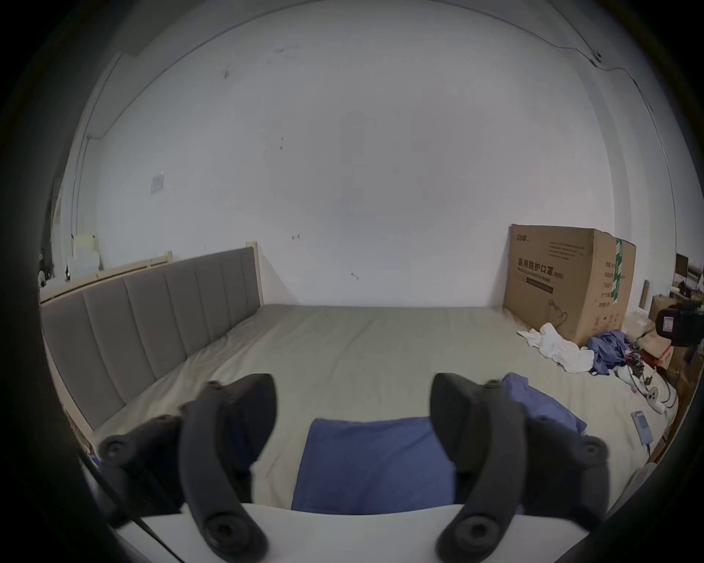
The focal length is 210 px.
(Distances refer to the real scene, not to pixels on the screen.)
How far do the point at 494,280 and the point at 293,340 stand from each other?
3.772 feet

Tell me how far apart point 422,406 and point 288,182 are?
1.213m

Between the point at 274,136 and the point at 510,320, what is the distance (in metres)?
1.694

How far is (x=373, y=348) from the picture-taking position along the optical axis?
2.396 feet

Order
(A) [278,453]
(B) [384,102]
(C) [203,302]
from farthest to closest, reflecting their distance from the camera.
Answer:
(B) [384,102] > (C) [203,302] > (A) [278,453]

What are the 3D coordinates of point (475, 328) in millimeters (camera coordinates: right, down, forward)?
(556, 211, 821)

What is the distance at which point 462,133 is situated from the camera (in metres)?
0.872

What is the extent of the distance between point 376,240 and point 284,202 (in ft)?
1.871

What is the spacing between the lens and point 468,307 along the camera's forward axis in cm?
108.6

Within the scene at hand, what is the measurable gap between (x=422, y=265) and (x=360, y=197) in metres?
0.502

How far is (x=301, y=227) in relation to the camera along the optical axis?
44.45 inches

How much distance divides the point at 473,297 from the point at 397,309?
48.2 cm

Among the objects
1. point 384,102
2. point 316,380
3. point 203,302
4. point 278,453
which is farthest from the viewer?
point 384,102

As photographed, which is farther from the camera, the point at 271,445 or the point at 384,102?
the point at 384,102

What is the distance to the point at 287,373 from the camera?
58.3 centimetres

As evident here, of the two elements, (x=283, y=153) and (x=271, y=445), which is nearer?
(x=271, y=445)

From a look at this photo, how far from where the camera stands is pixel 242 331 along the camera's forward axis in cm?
86.1

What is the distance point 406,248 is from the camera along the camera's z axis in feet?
3.564

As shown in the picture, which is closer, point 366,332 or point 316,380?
point 316,380

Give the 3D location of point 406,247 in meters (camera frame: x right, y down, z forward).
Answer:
(0.288, -0.187, 1.085)

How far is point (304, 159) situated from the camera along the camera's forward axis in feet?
3.373

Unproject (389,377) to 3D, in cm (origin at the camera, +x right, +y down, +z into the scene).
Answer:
(11.0, 28.2, 56.6)

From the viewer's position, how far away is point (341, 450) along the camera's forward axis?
1.082 feet
